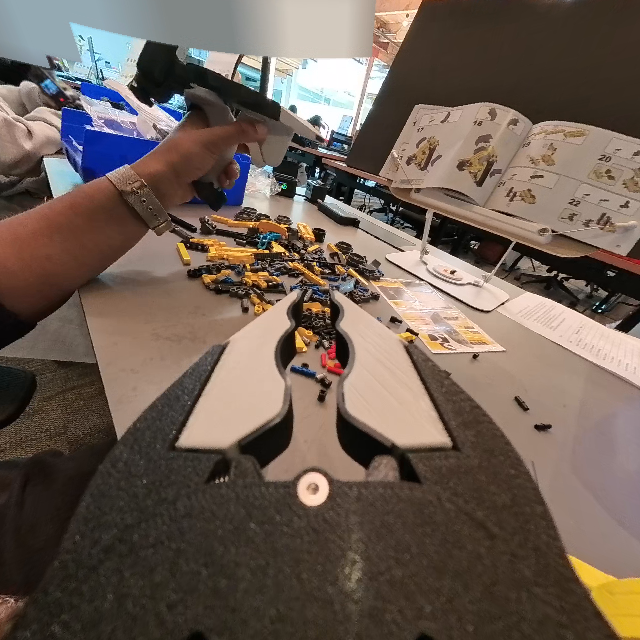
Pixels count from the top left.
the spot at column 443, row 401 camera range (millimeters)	75
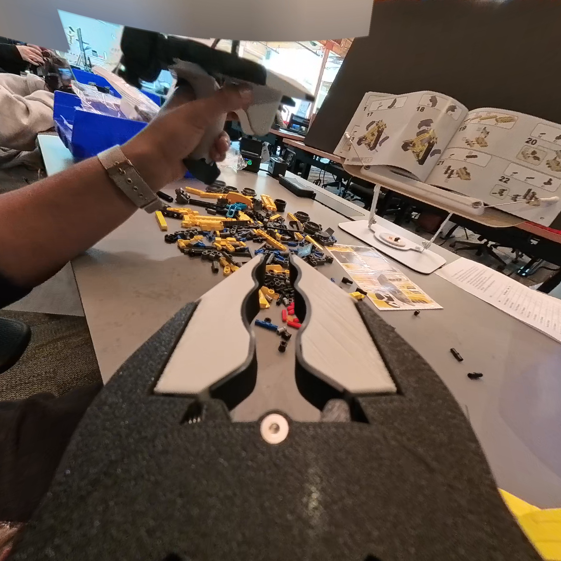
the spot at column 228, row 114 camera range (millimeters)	306
